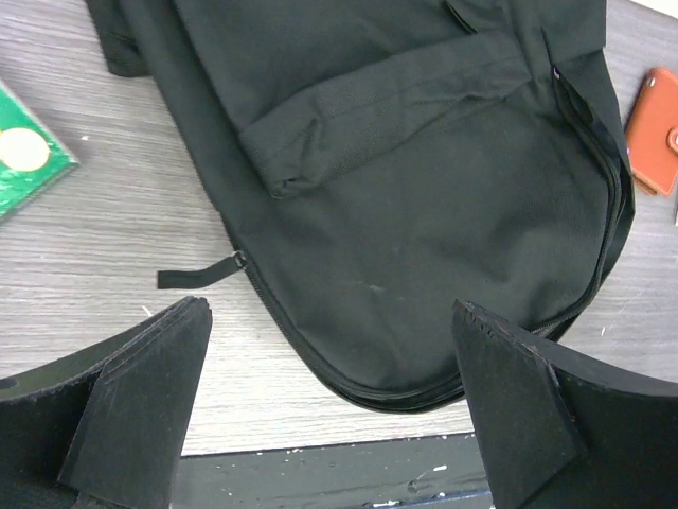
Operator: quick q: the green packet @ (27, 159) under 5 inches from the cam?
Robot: no
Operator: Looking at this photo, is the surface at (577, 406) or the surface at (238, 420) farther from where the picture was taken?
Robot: The surface at (238, 420) is deeper.
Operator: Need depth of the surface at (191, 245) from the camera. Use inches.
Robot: 11.3 inches from the camera.
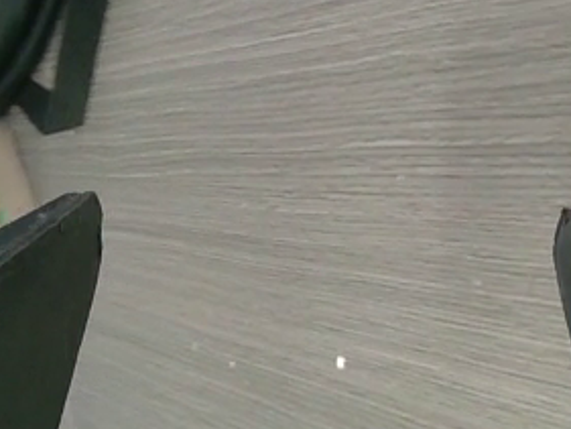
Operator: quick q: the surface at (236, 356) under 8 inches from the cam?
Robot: no
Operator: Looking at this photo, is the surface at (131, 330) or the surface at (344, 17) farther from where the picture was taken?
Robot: The surface at (131, 330) is deeper.
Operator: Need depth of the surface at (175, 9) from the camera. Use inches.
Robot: 17.6 inches from the camera.
